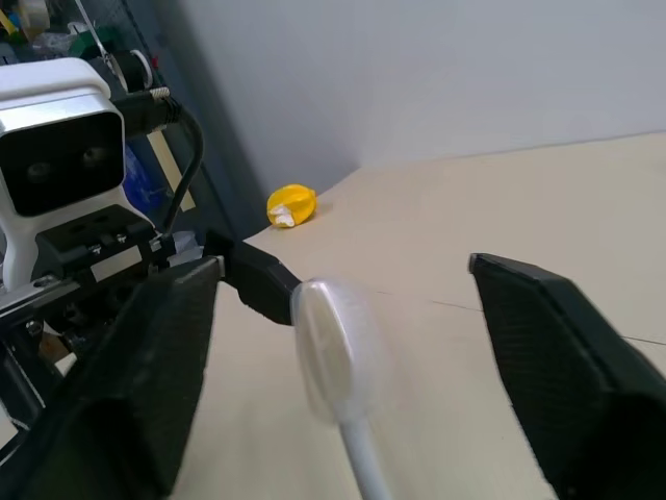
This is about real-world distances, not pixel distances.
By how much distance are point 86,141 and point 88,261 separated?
4.2 centimetres

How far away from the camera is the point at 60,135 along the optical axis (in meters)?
0.128

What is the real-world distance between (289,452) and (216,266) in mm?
227

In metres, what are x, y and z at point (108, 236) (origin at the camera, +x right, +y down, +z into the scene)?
(-0.082, -0.005, 0.153)

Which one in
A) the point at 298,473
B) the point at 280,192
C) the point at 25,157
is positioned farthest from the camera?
the point at 280,192

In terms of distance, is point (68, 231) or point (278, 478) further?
point (278, 478)

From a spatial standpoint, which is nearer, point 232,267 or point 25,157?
point 25,157

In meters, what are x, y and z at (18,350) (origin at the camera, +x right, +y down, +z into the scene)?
(-0.099, 0.032, 0.130)

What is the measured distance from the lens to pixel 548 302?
69 mm

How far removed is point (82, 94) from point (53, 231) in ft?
0.174

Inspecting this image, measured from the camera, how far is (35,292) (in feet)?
0.451

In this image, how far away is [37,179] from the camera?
136mm

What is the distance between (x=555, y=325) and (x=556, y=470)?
0.024 m

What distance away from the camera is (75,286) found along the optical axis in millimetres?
144

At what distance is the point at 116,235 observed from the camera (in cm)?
15.5

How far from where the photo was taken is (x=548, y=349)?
0.067 m

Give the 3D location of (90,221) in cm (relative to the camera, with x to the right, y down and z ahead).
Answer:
(-9.3, -1.1, 15.9)

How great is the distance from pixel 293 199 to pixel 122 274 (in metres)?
0.576

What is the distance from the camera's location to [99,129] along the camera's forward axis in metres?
0.136

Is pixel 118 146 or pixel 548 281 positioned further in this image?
pixel 118 146

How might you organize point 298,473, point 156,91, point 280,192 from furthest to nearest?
point 280,192 > point 298,473 > point 156,91

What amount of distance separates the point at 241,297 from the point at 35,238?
0.082m

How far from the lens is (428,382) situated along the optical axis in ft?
0.962
